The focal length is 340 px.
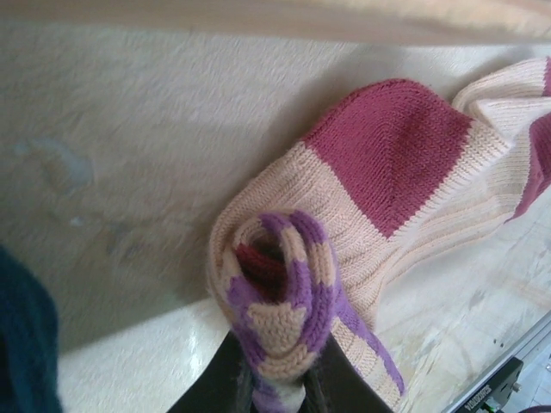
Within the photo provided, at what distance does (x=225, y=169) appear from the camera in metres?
0.092

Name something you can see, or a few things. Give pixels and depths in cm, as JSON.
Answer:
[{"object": "tan sock", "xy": [379, 198], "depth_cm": 10.4}]

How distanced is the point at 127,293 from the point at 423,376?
22.9cm

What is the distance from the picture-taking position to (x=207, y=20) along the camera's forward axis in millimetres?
76

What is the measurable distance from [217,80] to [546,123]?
0.183 meters

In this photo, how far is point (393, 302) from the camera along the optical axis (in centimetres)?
17.2

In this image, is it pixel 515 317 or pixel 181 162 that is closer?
pixel 181 162

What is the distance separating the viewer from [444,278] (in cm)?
19.9

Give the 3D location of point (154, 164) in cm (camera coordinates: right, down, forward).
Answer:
(-2.8, -0.9, 8.0)

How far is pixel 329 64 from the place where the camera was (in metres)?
0.099

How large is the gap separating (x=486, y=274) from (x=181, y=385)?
0.226m

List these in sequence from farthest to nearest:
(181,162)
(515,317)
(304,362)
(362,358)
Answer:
1. (515,317)
2. (362,358)
3. (181,162)
4. (304,362)

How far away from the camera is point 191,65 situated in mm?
77

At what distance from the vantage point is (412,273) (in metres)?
0.173

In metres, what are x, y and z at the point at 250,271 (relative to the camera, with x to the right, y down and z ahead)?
(-0.005, 0.016, 0.081)

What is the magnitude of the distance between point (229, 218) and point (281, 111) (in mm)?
33

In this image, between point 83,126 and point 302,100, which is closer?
point 83,126

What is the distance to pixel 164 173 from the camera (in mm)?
82
